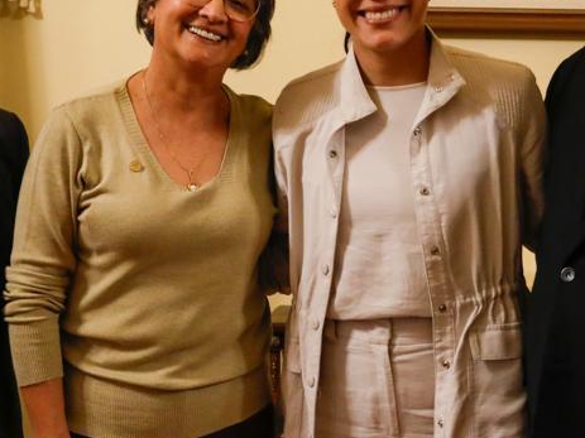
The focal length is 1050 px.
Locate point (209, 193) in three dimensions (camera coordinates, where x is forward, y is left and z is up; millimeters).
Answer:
(1661, 133, 40)

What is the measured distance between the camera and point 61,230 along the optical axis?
162 centimetres

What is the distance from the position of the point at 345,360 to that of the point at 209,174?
0.37m

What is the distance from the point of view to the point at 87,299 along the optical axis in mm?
1656

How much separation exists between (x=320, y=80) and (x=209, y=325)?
0.46 meters

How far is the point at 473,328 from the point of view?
5.30 ft

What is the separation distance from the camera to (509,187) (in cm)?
166

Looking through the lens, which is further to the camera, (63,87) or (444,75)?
(63,87)

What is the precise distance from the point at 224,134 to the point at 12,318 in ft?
1.50

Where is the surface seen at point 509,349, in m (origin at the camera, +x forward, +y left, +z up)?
(1.63, -0.33, -0.20)

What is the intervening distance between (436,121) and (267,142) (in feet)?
1.00

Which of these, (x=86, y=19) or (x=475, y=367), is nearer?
(x=475, y=367)

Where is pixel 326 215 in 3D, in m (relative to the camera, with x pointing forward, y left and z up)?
(1.65, -0.05, 0.01)

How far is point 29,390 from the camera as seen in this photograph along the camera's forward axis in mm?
1629

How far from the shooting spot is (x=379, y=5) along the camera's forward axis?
1.62m

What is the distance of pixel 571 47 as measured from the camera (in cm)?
270

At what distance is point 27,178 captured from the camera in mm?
1642

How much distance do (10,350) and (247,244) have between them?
1.34 ft

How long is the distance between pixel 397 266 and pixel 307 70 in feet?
4.18

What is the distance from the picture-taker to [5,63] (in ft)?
9.30

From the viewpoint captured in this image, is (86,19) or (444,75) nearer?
(444,75)
